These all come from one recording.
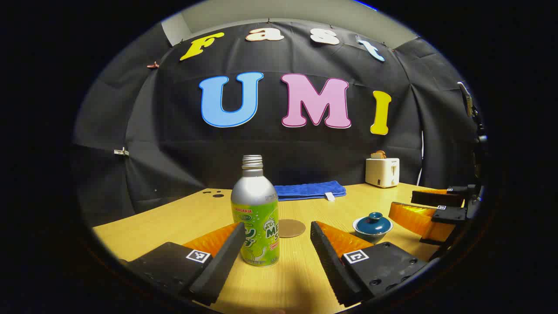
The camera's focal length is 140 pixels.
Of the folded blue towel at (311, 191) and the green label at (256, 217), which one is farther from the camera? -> The folded blue towel.
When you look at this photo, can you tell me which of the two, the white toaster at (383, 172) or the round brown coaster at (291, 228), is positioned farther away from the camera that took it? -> The white toaster.
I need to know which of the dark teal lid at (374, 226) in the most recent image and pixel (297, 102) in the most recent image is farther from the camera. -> Pixel (297, 102) in the most recent image.
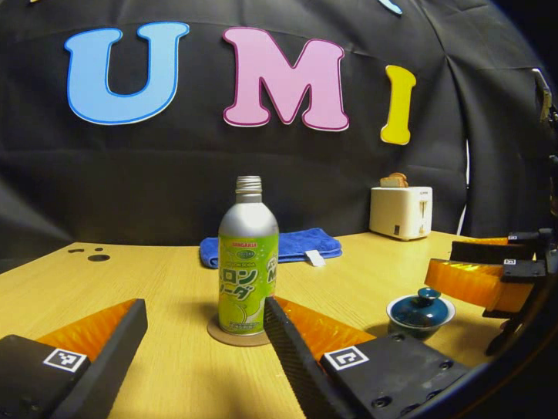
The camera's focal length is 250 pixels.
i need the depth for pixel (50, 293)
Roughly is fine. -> 223 millimeters.
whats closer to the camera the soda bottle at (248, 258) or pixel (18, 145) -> The soda bottle at (248, 258).
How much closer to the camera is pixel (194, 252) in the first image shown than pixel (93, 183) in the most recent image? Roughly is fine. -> 352 millimeters.
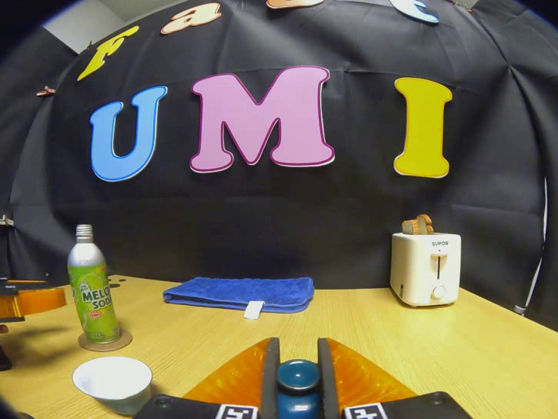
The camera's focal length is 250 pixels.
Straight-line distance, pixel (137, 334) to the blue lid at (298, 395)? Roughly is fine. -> 399 millimeters.
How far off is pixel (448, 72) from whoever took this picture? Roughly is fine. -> 490 millimeters.
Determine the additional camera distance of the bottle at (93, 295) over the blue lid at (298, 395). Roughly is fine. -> 190 millimeters.
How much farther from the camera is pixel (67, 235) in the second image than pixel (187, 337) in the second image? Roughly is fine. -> 213 millimeters.
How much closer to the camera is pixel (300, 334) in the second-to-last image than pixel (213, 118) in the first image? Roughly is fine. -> 409 millimeters.
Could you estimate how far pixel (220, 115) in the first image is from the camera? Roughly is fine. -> 517 millimeters.
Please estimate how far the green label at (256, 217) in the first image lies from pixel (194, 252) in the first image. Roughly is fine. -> 83 millimeters.
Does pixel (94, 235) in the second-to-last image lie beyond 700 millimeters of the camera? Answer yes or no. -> No.
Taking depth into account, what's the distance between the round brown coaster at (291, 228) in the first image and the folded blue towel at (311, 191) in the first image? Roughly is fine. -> 295 millimeters.
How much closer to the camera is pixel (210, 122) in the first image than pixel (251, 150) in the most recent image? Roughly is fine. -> 129 millimeters.
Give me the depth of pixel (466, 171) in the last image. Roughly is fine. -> 521 millimeters.
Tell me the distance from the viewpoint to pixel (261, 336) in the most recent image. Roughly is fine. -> 362 millimeters.
